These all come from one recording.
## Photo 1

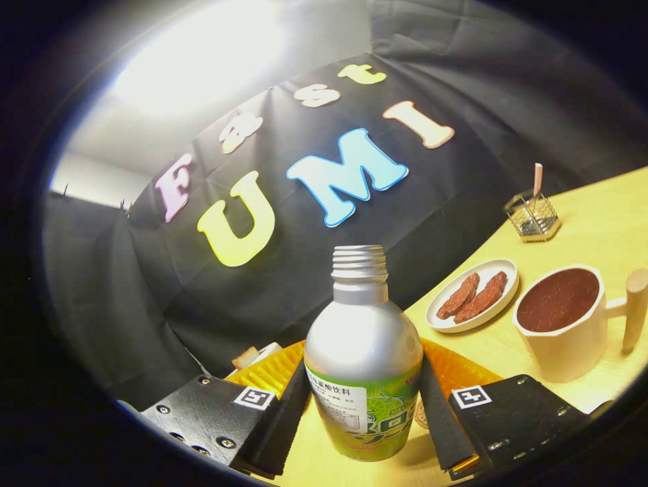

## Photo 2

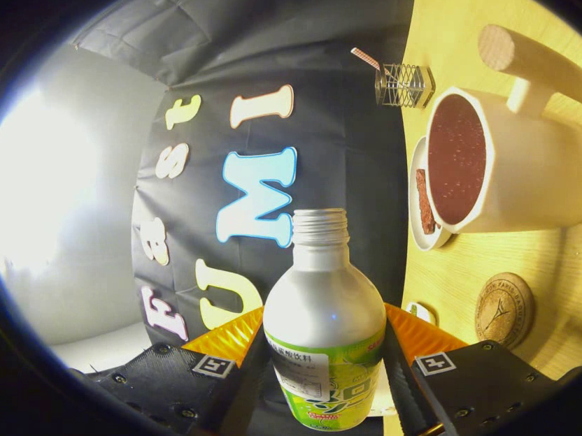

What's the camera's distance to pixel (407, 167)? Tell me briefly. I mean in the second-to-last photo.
The camera sees pixel (407, 167) at a depth of 672 millimeters.
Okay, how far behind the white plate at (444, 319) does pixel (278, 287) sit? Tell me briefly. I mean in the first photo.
Compared with the white plate at (444, 319), pixel (278, 287) is farther from the lens by 384 millimeters.
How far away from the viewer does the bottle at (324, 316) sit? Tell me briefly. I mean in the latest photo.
The bottle at (324, 316) is at a depth of 88 millimeters.
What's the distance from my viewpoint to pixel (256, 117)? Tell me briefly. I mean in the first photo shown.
The depth of pixel (256, 117) is 858 millimeters.
